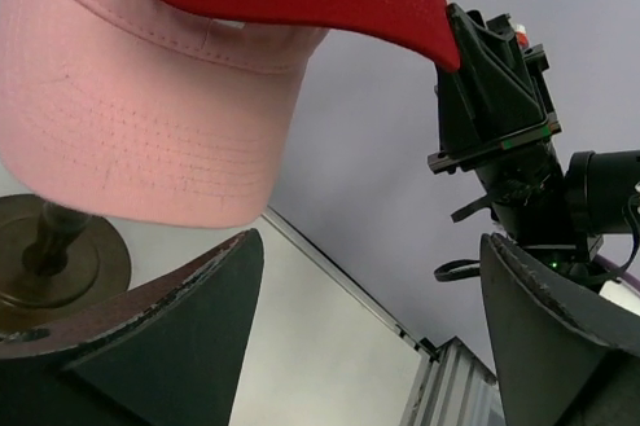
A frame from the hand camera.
[request] If the camera-carrying gripper advances 20 cm, do the fingertips stop short of the point even with the pink cap @ (134, 112)? Reply YES or NO.
[reply] NO
[request] to line up with the pink cap @ (134, 112), should the gripper go left or right?
[reply] left
